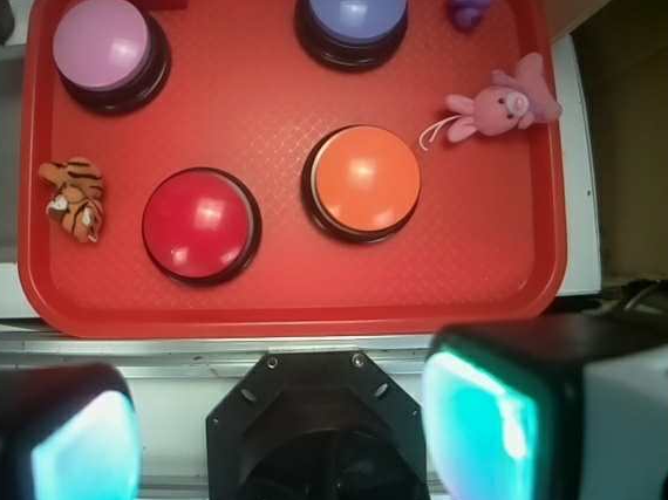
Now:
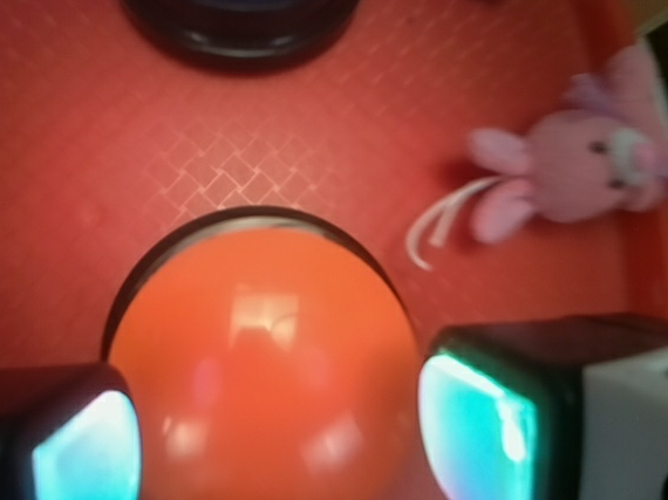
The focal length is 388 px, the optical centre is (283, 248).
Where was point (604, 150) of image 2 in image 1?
[503, 101]
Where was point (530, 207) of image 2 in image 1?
[475, 128]
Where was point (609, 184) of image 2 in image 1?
[507, 116]
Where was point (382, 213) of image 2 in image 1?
[410, 131]
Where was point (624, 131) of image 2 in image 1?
[514, 93]
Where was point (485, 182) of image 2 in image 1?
[454, 117]
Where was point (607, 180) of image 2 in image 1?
[506, 115]
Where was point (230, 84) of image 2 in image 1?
[346, 77]
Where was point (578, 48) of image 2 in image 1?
[515, 53]
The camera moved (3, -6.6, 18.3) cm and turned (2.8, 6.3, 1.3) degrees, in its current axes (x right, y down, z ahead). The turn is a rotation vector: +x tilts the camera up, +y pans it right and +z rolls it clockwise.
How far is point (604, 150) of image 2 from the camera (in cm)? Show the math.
Same point in image 1: (503, 101)
Lens distortion: too large to triangulate
Depth ~ 10.8 cm
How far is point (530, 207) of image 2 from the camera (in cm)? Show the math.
Same point in image 1: (475, 128)
Lens distortion: too large to triangulate
Depth ~ 12.1 cm
